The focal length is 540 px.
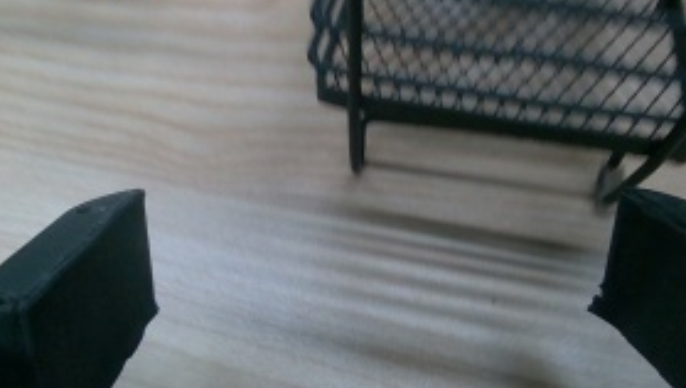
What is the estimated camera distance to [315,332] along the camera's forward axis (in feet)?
0.39

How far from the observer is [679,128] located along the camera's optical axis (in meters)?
0.10

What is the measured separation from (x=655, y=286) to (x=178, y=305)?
96 millimetres

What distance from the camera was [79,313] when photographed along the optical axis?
0.230 feet

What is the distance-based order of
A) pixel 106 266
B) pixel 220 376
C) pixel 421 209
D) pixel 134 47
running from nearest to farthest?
pixel 106 266
pixel 220 376
pixel 421 209
pixel 134 47

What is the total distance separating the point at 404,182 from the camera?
0.460 ft

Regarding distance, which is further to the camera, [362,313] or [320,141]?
[320,141]

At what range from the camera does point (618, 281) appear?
0.300 feet

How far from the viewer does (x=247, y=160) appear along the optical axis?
14.5 centimetres

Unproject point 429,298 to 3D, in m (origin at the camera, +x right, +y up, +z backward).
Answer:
(0.020, -0.024, -0.124)

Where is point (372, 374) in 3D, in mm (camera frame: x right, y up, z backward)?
(6, -39, -115)

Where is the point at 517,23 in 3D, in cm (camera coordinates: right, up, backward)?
(5.5, 5.4, -17.0)

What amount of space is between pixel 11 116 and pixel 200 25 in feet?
0.21

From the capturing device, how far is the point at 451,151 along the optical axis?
14.5 cm

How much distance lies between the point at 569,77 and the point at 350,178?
0.238ft

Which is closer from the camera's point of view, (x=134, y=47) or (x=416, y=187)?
(x=416, y=187)

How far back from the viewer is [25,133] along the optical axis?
0.15m

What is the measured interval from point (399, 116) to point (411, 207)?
0.03 m

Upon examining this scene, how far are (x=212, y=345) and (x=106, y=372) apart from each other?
0.142 feet

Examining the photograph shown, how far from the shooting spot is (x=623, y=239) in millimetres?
89

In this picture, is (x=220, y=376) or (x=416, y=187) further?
(x=416, y=187)

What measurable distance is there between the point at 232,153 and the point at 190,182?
0.01 metres

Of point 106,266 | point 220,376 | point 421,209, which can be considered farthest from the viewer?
point 421,209
